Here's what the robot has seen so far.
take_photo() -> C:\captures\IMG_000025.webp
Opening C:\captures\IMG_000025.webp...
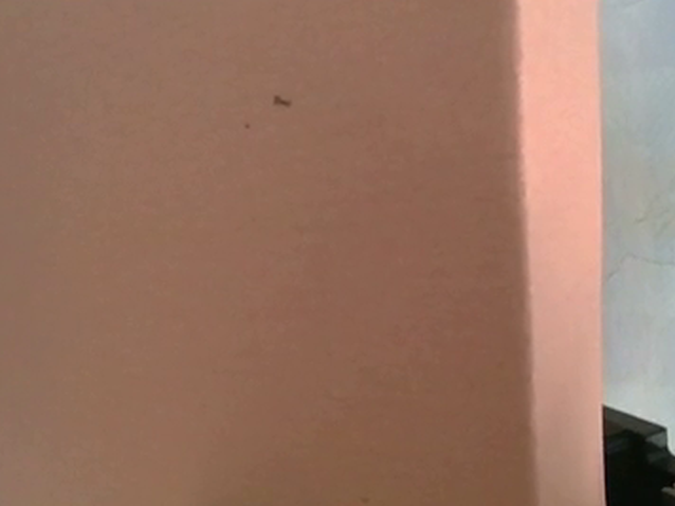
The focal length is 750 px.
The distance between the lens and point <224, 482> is 88mm.
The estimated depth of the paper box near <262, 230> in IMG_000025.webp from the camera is 83mm.
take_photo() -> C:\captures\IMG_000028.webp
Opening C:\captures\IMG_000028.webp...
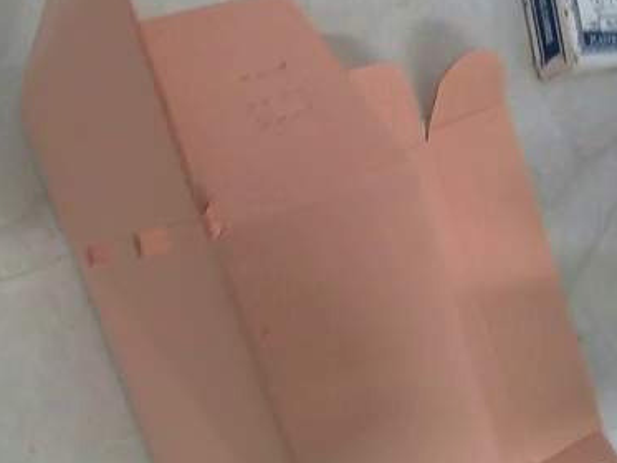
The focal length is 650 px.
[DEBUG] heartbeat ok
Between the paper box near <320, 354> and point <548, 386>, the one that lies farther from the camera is point <548, 386>.
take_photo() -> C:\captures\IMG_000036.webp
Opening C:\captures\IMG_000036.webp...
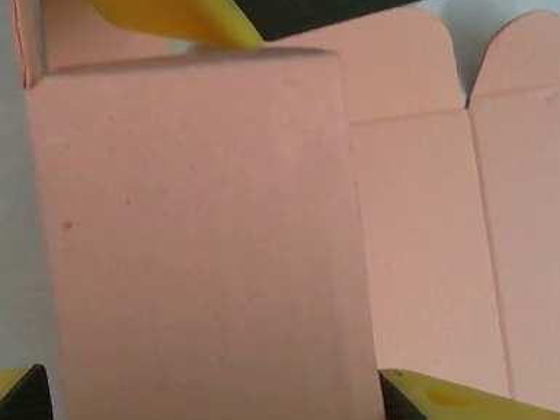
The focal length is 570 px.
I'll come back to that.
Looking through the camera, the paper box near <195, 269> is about 71mm away.
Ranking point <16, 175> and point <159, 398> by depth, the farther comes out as point <16, 175>.
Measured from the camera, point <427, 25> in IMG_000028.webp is 263mm away.
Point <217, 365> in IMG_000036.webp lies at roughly 72mm from the camera.
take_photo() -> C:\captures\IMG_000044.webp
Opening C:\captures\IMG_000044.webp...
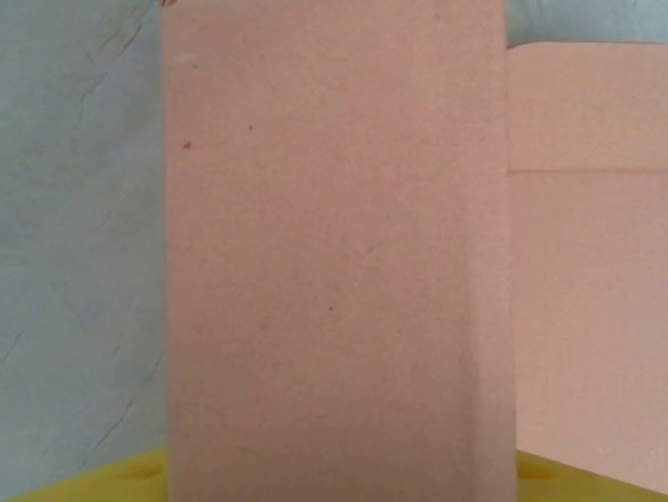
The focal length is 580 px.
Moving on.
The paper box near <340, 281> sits 60mm from the camera.
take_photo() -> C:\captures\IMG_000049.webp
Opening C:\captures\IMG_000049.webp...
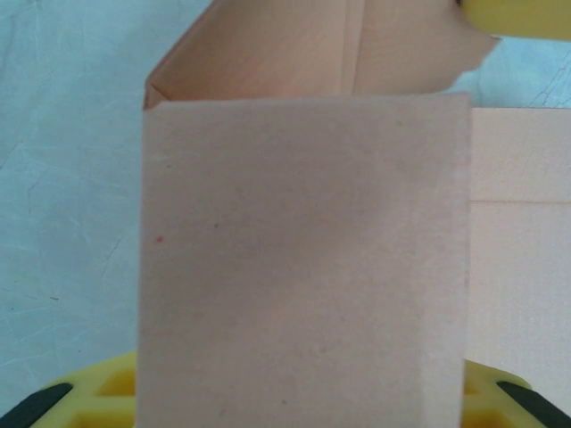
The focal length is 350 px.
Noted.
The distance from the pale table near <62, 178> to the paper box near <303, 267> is 139mm.
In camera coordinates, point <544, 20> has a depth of 72mm.
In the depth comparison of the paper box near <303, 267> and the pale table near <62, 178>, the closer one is the paper box.
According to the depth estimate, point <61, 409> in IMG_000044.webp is 155mm from the camera.
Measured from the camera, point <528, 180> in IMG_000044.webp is 172mm away.
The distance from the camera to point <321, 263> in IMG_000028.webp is 106mm.
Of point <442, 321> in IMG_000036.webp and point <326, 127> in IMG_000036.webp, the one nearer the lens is point <326, 127> in IMG_000036.webp.
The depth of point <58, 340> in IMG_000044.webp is 155mm.
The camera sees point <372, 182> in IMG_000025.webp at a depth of 74mm.
